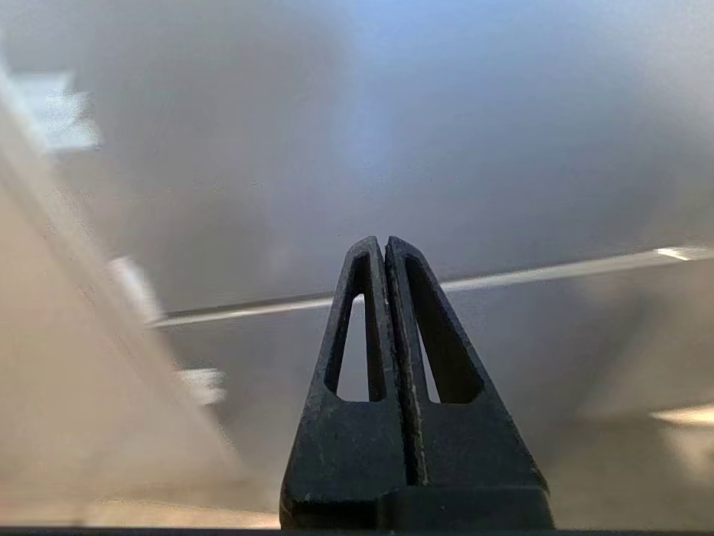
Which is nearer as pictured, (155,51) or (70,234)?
(155,51)

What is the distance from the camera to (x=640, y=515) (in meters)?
1.121

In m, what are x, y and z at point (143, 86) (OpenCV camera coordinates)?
(-0.144, -0.122, 0.329)

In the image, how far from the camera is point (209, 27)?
306mm

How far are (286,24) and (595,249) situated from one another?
0.400 m

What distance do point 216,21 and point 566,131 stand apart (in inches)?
11.06

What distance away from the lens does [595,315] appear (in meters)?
0.645

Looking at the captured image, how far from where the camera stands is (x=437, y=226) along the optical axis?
47.5 cm

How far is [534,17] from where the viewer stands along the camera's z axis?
0.330 m

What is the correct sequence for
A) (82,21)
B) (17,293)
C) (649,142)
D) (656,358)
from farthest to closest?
1. (656,358)
2. (17,293)
3. (649,142)
4. (82,21)

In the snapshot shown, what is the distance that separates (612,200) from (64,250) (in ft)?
1.907

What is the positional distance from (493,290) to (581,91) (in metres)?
0.248

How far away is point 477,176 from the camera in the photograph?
1.426ft

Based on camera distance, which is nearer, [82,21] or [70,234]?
[82,21]

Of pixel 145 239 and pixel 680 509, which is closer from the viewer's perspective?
pixel 145 239

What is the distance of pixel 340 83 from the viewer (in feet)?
1.141

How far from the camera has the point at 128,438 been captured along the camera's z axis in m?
0.937

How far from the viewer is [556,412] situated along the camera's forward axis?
34.60 inches

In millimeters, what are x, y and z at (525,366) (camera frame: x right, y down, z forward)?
(242, 141, 726)

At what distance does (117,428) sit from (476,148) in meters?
0.824

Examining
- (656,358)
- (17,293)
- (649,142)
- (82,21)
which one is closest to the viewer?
(82,21)

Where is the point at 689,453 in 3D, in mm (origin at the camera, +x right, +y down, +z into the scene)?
(790, 441, 1201)

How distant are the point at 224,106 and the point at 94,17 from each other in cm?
9.3
